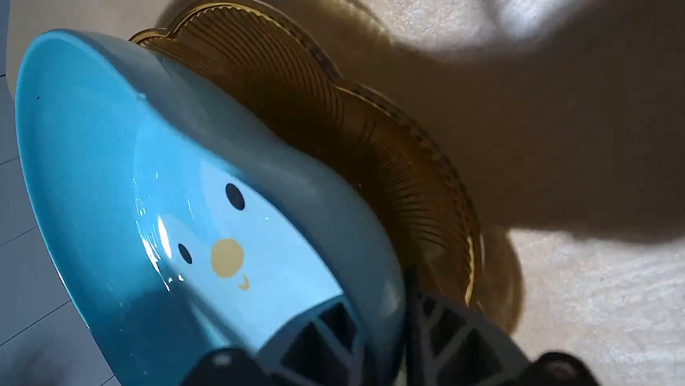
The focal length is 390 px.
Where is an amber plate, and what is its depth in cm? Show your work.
Position in the image: (240, 43)
Opposite edges: (188, 8), (477, 254)
Span in pixels = √((477 − 188)² + (254 − 8)²) = 380 px
Real span ≈ 14.8 cm
Distance = focal length × real span / span in pixels = 390 × 14.8 / 380 = 15.2 cm
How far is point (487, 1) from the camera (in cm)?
11.3
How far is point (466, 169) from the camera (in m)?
0.14
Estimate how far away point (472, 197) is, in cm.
14.2
